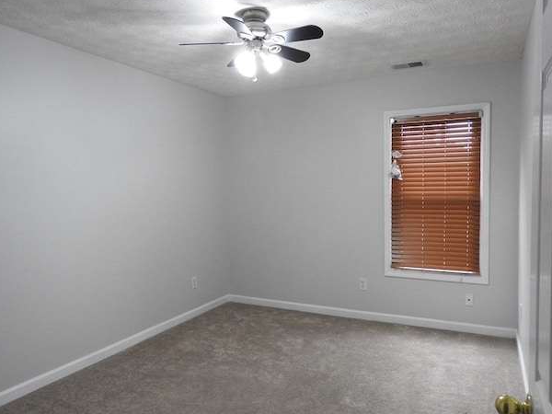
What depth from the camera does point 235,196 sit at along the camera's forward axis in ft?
17.6

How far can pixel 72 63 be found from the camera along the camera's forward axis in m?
3.42

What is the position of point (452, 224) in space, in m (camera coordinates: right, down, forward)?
(1.71, 0.17, 4.26)

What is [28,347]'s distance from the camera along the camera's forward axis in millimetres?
3123

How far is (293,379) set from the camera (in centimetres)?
327

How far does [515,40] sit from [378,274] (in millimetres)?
2443

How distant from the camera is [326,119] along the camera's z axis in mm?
4754

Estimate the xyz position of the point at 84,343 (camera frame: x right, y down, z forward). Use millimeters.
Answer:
(-1557, 1109, 3562)

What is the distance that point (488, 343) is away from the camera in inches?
154

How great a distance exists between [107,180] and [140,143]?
54 cm

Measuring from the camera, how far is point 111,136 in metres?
3.80

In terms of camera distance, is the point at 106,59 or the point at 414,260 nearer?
the point at 106,59

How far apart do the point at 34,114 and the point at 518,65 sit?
157 inches

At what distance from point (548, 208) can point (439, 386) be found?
2.68 meters

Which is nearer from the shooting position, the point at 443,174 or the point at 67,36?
the point at 67,36

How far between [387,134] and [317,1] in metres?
2.10

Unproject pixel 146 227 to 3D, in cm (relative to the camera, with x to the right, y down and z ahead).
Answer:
(-123, 20, 419)

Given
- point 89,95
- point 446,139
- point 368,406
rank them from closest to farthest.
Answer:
point 368,406 → point 89,95 → point 446,139

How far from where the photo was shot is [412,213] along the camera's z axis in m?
4.43

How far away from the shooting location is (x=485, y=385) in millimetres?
3137

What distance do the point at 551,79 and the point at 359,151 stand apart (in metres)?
3.76

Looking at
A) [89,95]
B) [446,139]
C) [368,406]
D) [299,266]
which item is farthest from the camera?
[299,266]
